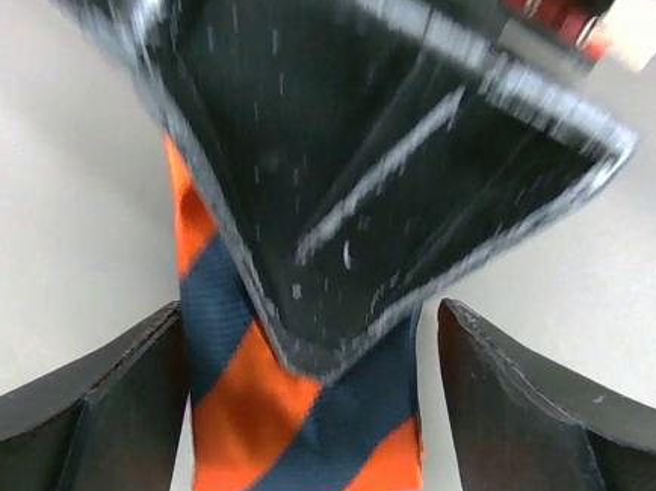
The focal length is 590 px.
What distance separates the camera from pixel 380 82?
8.0 centimetres

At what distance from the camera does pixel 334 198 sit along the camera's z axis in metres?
0.090

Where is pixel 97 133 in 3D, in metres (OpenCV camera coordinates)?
(-0.067, -0.033, 0.170)

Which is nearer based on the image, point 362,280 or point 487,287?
point 362,280

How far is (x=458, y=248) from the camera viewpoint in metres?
0.095

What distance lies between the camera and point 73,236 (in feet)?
0.563

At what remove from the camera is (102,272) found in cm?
17.1

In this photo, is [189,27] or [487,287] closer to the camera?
[189,27]

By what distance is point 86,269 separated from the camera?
0.171 m

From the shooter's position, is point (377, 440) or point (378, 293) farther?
point (377, 440)

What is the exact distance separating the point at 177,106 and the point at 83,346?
4.73 inches

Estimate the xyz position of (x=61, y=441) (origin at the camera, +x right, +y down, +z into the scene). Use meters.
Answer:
(-0.034, 0.025, 0.074)

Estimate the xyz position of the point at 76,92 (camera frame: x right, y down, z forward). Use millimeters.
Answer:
(-74, -45, 170)

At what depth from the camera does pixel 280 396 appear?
0.432ft

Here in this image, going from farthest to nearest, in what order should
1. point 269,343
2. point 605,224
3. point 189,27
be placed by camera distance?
point 605,224
point 269,343
point 189,27

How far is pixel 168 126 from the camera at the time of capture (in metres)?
0.076

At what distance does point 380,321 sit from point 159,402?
1.87 inches

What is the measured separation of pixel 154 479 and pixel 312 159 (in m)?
0.073

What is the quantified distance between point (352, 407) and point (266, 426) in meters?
0.020

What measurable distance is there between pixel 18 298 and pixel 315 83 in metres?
0.136

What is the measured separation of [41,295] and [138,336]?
0.240 ft

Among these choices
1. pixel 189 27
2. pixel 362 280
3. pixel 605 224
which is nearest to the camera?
pixel 189 27

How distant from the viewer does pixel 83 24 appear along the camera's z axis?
0.066 meters
